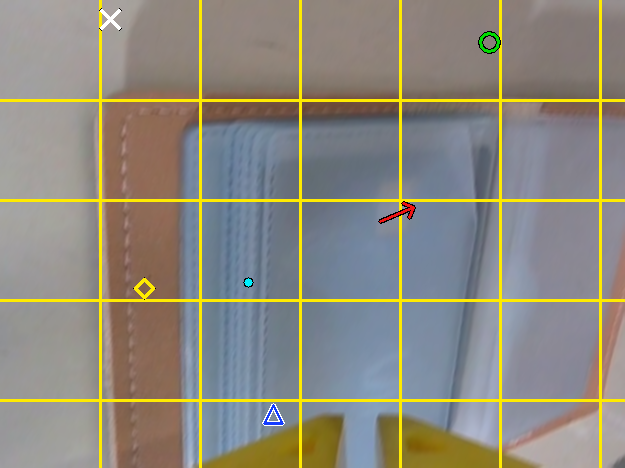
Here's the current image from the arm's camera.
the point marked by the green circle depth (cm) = 12.8
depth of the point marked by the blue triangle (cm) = 11.0
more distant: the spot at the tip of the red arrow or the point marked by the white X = spot at the tip of the red arrow
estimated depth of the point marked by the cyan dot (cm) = 10.0
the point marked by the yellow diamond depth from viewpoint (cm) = 9.7
